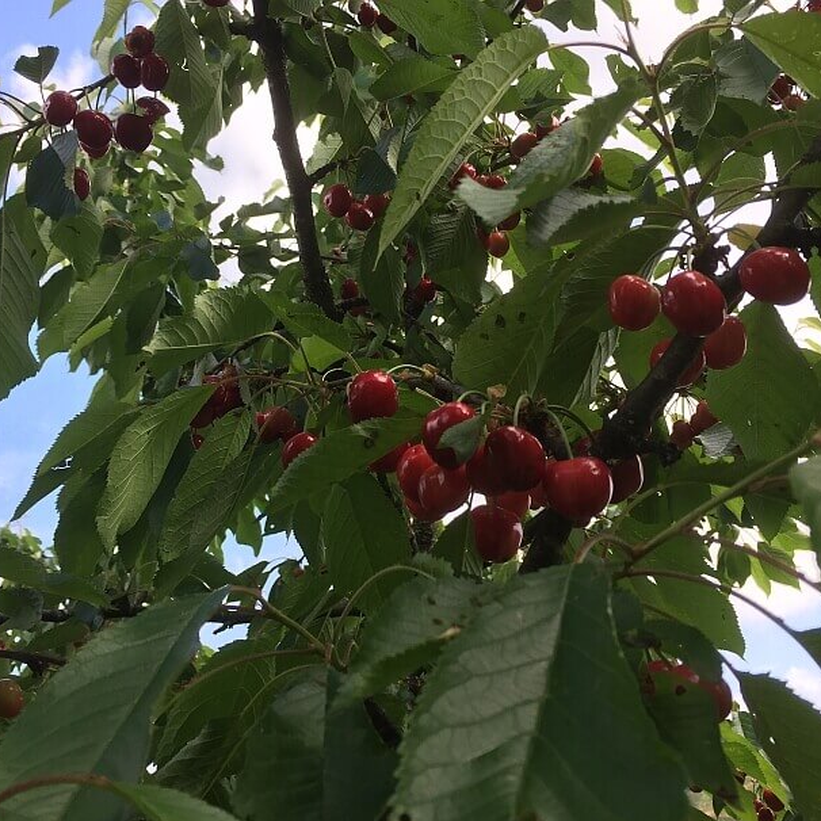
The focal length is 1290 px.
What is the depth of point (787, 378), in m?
0.541
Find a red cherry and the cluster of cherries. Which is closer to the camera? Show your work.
Red cherry: at (694, 304), depth ≈ 44.6 cm
Cluster of cherries: at (354, 206), depth ≈ 83.4 cm
Depths: 44.6 < 83.4
Closer to the camera: red cherry
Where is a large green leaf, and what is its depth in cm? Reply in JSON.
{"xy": [457, 121], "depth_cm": 43.2}
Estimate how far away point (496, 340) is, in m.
0.483
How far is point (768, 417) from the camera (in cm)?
54.2
